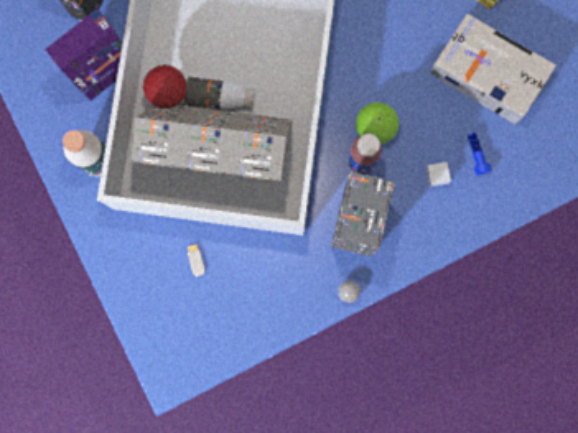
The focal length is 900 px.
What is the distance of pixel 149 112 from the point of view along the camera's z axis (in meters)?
1.30

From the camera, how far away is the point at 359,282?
4.574ft

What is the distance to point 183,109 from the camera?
136.7cm

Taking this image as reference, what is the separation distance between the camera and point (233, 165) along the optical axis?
4.136 ft

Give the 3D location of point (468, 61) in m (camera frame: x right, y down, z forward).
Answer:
(0.268, -0.233, 1.373)

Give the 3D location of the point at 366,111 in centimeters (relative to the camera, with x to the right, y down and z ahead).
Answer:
(11.6, -15.9, 137.0)

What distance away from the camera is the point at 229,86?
1.38 m

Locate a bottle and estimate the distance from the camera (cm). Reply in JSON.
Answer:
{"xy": [364, 153], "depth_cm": 128.3}

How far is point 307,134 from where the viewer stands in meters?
1.42

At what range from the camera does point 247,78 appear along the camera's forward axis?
4.684 ft

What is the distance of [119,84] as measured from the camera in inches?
51.52
